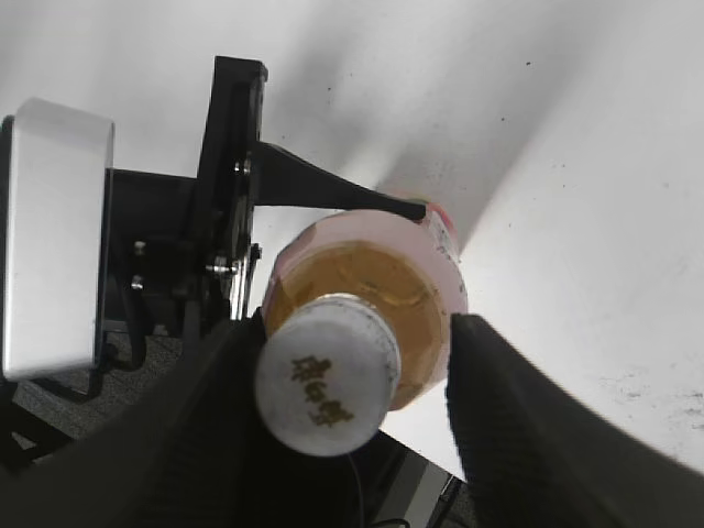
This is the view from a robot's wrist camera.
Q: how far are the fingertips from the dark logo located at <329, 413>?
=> 1.7cm
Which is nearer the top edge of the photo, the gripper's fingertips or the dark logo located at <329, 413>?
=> the gripper's fingertips
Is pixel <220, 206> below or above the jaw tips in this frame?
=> above
